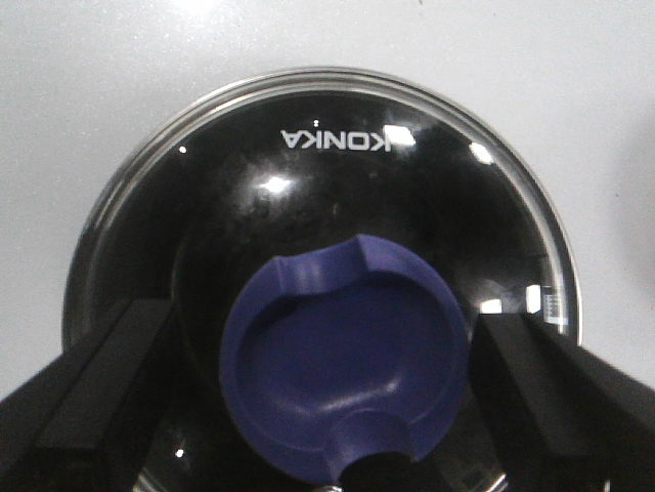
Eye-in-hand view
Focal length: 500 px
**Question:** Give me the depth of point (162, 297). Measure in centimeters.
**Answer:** 16.5 cm

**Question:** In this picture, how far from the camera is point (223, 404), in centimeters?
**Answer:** 16.7 cm

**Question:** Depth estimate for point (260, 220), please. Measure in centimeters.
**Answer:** 16.4 cm

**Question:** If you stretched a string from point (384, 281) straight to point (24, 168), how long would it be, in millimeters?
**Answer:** 214 mm

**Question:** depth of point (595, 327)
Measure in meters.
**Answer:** 0.270 m

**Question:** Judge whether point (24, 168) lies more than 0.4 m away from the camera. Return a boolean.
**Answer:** false

